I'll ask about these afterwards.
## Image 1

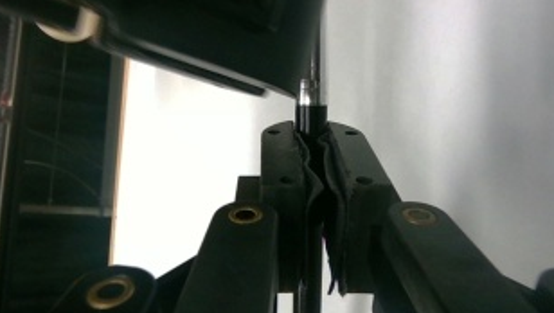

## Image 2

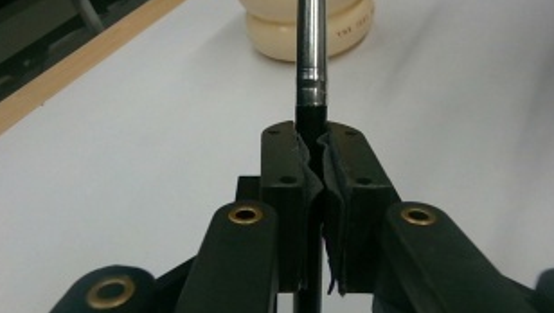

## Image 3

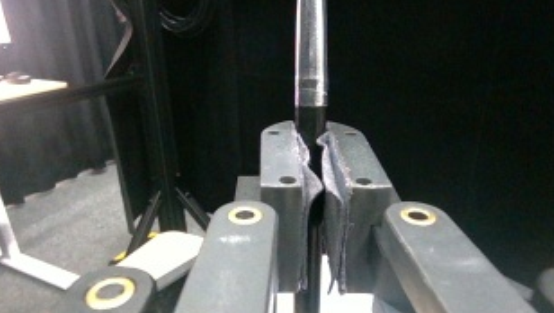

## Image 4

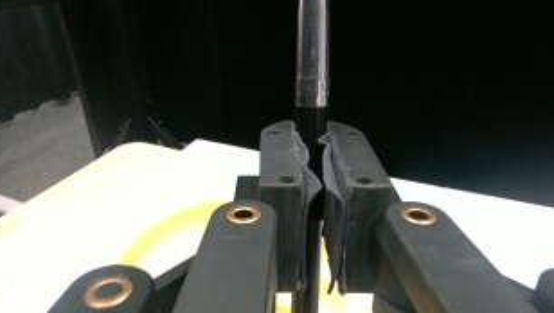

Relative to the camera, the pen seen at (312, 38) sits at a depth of 109 mm.
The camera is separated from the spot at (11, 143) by 1911 mm.
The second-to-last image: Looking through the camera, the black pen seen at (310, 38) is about 111 mm away.
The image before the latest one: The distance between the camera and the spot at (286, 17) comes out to 1113 mm.
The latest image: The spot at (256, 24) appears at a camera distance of 1073 mm.
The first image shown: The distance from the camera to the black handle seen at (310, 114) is 108 mm.
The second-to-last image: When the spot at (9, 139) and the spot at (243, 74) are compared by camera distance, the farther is the spot at (9, 139).
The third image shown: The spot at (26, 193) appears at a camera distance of 2122 mm.
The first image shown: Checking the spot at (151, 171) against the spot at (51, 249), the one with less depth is the spot at (151, 171).
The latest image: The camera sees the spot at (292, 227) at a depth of 85 mm.
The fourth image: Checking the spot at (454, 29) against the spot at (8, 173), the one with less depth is the spot at (454, 29).
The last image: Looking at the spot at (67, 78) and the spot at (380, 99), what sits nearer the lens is the spot at (380, 99).
